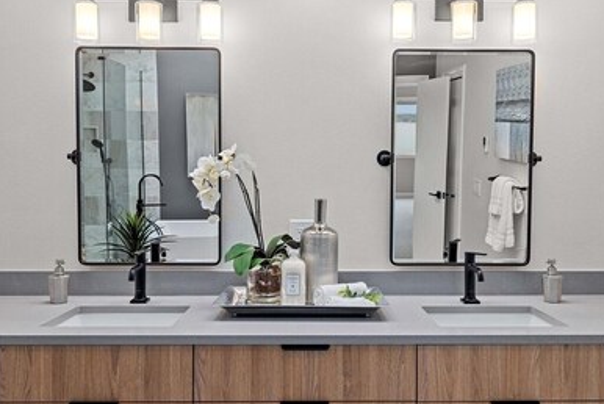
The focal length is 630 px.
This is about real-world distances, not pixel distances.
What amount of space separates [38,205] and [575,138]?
2139 mm

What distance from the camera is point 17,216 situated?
2.49 meters

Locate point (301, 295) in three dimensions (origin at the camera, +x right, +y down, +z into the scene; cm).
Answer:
(0, 31, 212)

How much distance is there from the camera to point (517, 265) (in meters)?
2.49

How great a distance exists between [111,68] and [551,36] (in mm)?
1736

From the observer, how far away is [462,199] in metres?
2.44

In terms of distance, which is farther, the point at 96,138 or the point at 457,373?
the point at 96,138

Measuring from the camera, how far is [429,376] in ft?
6.01

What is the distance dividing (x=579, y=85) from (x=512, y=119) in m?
0.31

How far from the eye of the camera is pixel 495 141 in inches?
96.6

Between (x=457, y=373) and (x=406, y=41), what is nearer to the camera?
(x=457, y=373)

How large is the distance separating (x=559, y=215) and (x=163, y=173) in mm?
1571

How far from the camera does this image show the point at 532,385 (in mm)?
1830

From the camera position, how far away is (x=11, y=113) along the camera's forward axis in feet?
8.13

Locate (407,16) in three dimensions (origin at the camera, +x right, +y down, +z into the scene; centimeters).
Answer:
(40, -70, 237)

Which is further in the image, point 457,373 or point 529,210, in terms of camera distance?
point 529,210

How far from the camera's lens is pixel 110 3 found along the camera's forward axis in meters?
2.46

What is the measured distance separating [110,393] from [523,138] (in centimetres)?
175

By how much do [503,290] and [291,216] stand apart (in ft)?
2.89

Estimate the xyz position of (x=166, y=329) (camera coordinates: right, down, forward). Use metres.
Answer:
(-0.40, 0.38, 1.88)

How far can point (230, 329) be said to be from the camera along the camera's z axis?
6.17 ft
